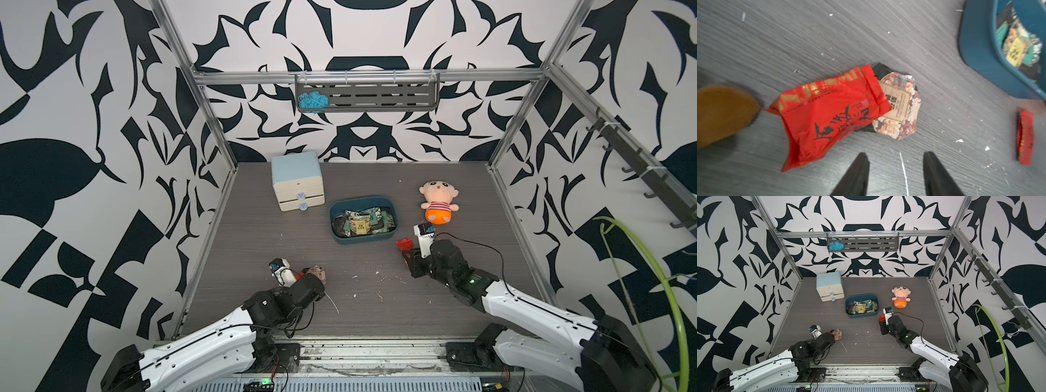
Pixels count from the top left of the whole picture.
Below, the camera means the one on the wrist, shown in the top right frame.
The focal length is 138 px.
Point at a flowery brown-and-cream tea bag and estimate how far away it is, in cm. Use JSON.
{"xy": [897, 108], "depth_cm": 16.7}
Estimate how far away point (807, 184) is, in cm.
12.6
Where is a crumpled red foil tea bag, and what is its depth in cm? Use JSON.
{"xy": [829, 118], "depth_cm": 11.4}
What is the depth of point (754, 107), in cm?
11.0
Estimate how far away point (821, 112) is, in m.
0.113
